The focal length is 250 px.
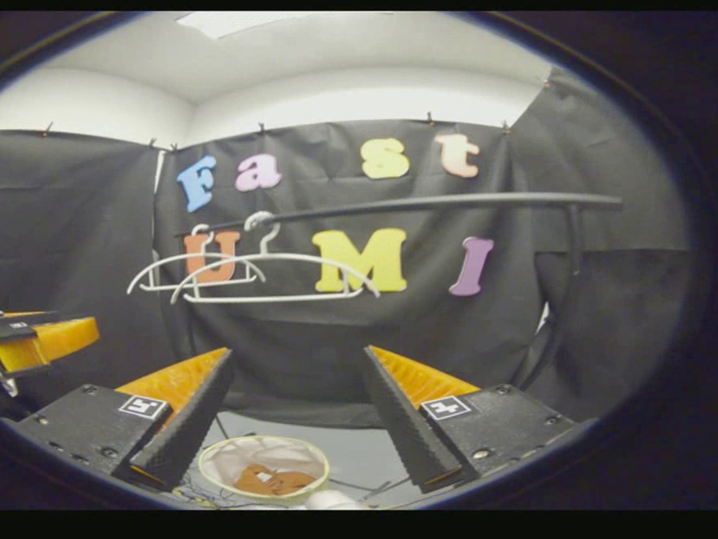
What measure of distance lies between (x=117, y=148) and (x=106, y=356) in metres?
1.279

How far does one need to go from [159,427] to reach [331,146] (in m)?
1.014

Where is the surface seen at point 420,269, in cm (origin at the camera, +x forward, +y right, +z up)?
(88.6, 23.1, 0.2)

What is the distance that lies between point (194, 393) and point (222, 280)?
1.021m

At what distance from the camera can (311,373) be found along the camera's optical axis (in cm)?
103.3

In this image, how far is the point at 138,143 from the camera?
61.8cm

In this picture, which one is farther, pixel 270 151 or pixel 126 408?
pixel 270 151

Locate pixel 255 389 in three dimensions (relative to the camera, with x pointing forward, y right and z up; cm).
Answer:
(104.6, -49.5, -70.5)

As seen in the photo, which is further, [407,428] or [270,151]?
[270,151]

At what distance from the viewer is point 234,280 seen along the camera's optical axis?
0.944 meters

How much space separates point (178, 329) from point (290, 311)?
0.546 m

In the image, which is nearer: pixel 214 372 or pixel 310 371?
pixel 214 372

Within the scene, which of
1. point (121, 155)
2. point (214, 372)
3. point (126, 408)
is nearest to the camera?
point (126, 408)

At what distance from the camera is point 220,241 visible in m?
0.907

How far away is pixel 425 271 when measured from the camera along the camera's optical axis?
878 mm

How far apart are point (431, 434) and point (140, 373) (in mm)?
1443

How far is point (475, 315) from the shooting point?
2.888ft

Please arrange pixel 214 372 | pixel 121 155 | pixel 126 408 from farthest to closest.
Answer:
pixel 121 155
pixel 214 372
pixel 126 408

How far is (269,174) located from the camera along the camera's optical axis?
0.866 m

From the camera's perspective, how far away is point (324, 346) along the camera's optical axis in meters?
1.000

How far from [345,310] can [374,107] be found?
104.0 centimetres

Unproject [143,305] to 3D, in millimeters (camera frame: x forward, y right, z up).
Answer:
(776, -946, -178)

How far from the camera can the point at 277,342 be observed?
997 millimetres
